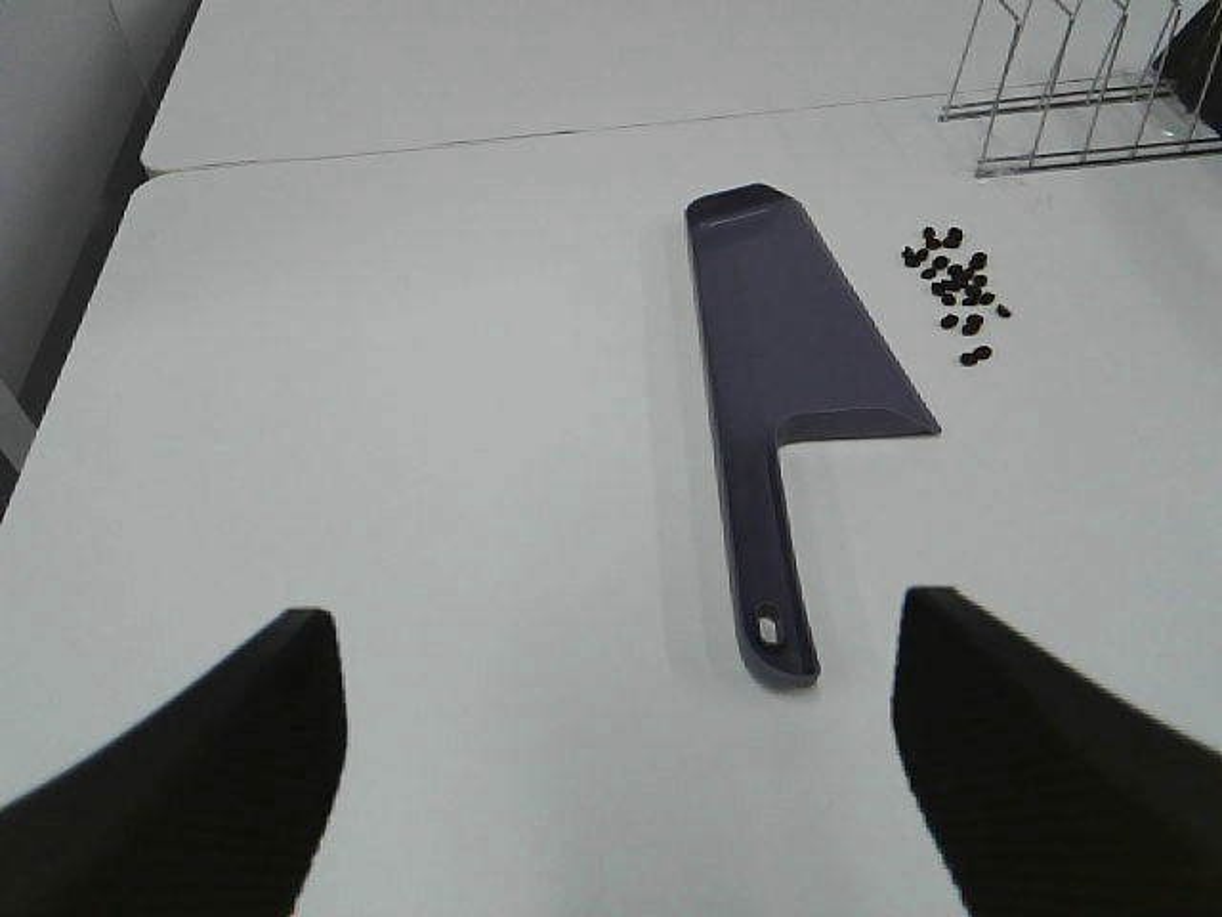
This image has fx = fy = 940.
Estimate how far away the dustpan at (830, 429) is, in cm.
45.7
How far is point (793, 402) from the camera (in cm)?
46.6
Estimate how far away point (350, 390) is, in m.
0.487
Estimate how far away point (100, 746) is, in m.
0.368
